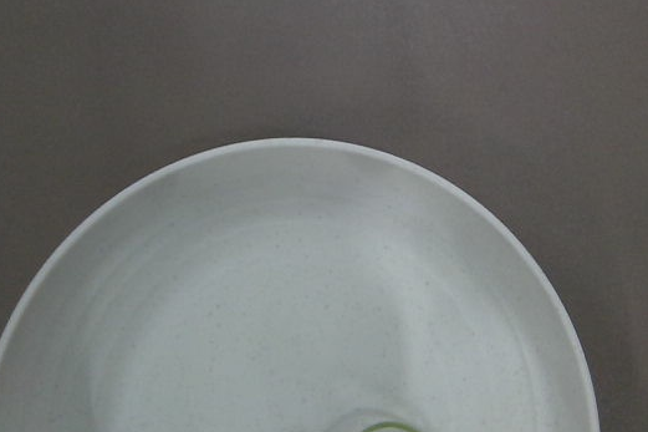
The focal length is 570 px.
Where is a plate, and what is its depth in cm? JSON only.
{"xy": [194, 288], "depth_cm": 20.8}
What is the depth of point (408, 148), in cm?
22.7
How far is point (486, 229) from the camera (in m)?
0.196
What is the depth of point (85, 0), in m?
0.229
